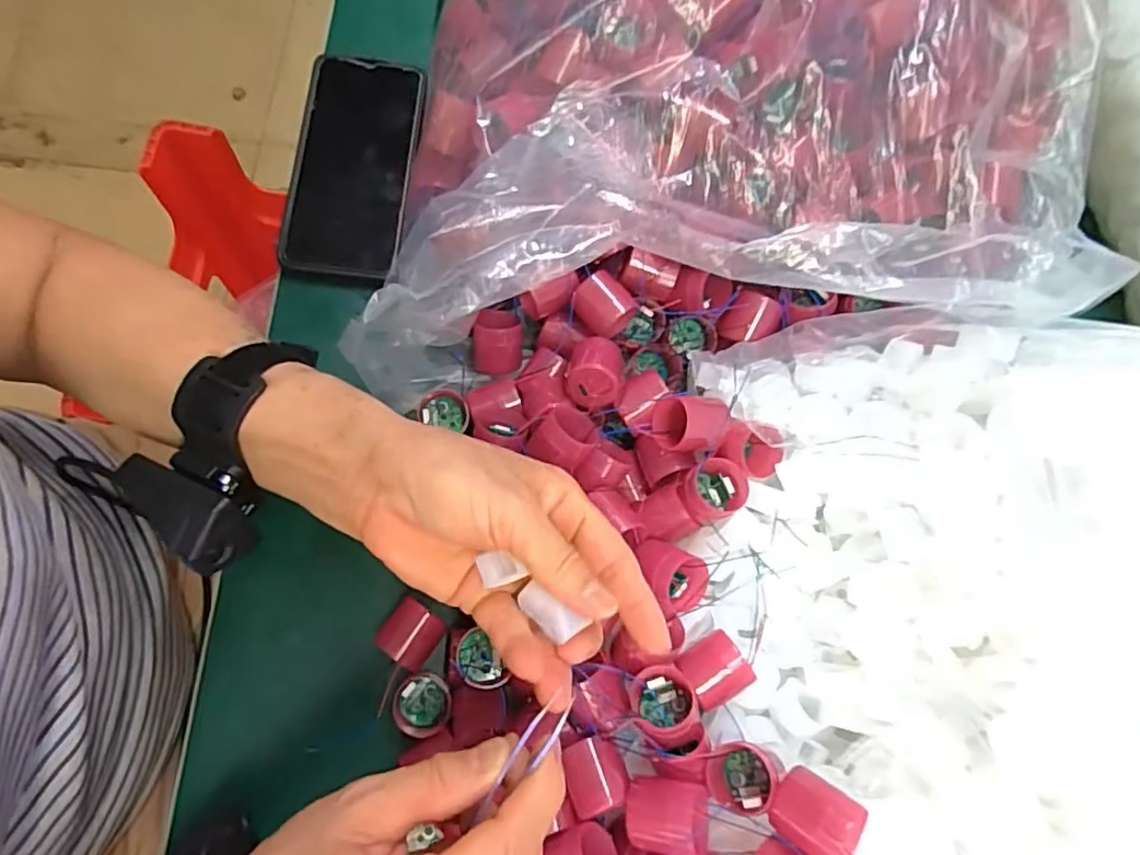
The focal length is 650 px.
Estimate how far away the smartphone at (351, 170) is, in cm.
43.0
